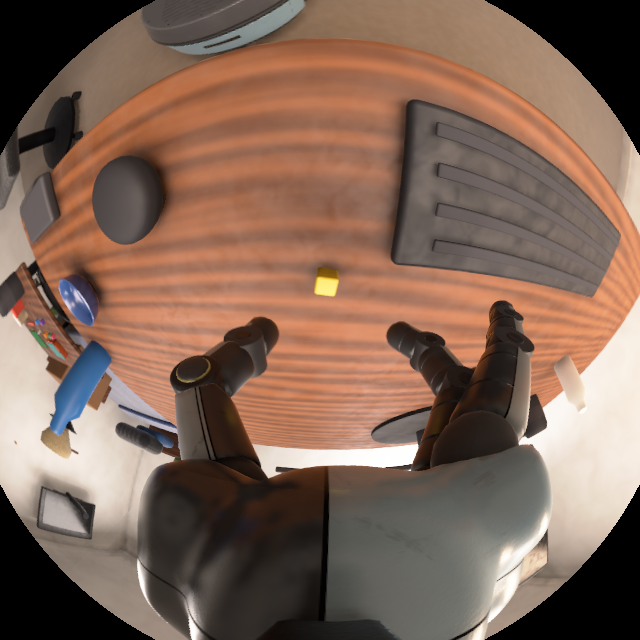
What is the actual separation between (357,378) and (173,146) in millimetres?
415

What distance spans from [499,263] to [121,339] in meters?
0.67

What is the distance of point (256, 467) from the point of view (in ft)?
0.20

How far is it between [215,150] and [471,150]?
220 millimetres

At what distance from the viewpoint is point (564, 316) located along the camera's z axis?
24.3 centimetres

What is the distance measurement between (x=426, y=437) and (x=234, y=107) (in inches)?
10.06

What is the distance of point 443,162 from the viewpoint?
123 mm

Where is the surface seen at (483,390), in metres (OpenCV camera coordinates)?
(0.047, 0.020, 0.048)

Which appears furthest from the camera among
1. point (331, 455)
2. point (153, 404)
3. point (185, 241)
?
point (331, 455)

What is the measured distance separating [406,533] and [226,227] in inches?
9.25

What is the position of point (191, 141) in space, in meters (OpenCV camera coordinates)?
(-0.117, -0.162, 0.124)

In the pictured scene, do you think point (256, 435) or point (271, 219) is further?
point (256, 435)

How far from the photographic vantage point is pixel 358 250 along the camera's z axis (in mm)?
206

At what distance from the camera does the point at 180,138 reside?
120mm

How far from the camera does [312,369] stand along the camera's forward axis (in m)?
0.35

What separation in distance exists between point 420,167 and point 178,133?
217mm

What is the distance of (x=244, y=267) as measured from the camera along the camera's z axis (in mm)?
222

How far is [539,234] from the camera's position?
0.457 ft

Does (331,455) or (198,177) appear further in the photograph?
(331,455)

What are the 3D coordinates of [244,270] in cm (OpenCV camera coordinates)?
(-8.3, -5.5, 22.5)

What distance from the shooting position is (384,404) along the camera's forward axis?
1.464ft

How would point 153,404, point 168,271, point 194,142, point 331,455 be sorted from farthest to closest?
point 331,455 → point 153,404 → point 168,271 → point 194,142

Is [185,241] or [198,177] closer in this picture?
[198,177]
